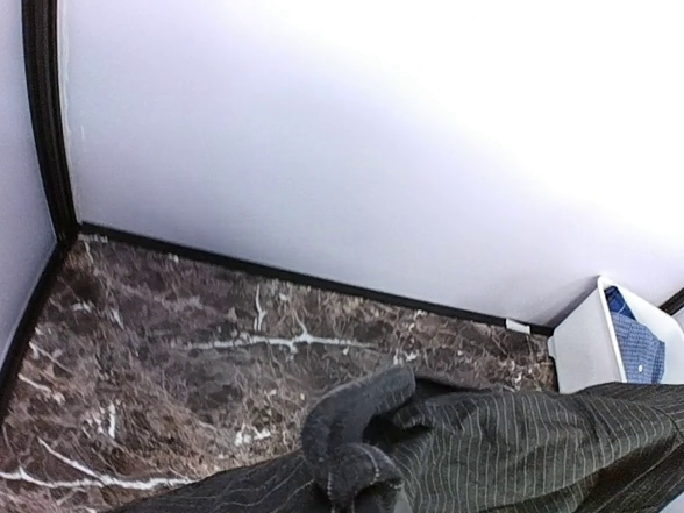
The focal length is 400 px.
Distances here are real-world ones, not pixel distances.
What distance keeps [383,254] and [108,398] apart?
417mm

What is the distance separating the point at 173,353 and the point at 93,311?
0.121 meters

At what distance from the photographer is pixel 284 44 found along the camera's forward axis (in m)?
0.348

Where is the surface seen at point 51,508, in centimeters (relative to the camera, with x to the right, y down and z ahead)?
(-30.1, 26.2, 27.9)

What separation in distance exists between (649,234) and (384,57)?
541 millimetres

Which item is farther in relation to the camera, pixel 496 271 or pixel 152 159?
pixel 496 271

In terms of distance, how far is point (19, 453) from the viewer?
296 mm

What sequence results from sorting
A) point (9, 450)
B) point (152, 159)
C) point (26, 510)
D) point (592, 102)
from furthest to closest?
point (152, 159), point (592, 102), point (9, 450), point (26, 510)

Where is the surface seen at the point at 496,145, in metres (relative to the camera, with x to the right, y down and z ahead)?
(0.182, -0.130, 0.436)

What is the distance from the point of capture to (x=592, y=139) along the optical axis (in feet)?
1.368

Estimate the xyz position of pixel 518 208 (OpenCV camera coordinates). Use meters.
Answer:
(0.243, -0.066, 0.512)

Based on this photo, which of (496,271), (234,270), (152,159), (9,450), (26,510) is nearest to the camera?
(26,510)

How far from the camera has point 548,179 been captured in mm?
470

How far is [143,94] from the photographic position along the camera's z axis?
380 millimetres

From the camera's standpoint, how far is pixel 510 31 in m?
0.329

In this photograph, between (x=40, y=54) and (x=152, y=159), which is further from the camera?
(x=152, y=159)

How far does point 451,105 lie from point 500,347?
0.442 m

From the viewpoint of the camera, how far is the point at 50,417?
33.8 cm

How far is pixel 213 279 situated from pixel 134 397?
0.198 meters

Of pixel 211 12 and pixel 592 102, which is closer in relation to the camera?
pixel 211 12

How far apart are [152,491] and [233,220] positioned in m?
0.359

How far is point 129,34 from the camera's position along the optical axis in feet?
1.062

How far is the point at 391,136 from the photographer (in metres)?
0.432
